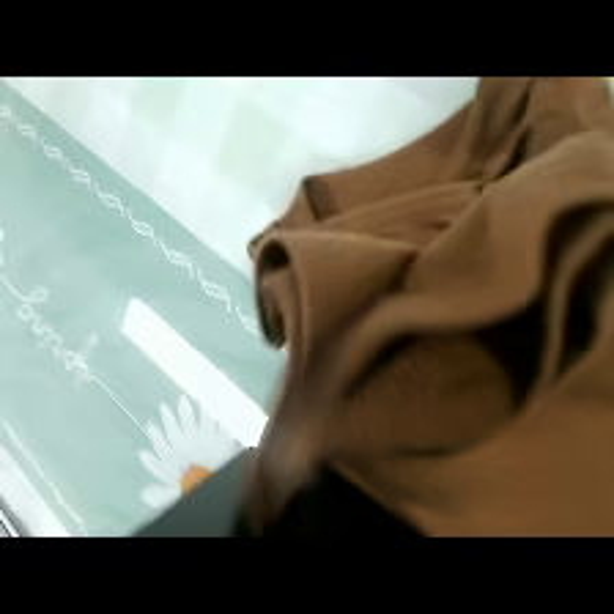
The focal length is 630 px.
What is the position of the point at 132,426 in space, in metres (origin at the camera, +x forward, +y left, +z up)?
(0.431, 0.092, -0.058)

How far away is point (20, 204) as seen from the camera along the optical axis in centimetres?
49.1

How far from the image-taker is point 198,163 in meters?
0.367

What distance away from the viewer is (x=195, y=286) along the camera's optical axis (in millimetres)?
380

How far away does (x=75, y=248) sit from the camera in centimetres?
45.4

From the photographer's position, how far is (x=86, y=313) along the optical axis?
1.487 feet

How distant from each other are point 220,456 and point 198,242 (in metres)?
0.129

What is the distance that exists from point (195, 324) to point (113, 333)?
8.3cm

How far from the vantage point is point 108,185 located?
0.424m

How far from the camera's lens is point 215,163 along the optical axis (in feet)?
1.174

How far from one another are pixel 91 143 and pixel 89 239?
0.213 feet

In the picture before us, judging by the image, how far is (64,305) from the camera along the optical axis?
1.538ft

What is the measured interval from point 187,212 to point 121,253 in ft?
0.226

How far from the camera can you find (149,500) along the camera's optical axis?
0.427m

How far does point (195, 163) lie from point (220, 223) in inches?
1.59

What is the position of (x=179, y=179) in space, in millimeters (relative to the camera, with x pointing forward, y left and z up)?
(379, 52, 98)

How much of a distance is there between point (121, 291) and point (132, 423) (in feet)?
0.296

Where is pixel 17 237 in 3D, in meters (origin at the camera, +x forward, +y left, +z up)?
(0.497, 0.196, 0.082)
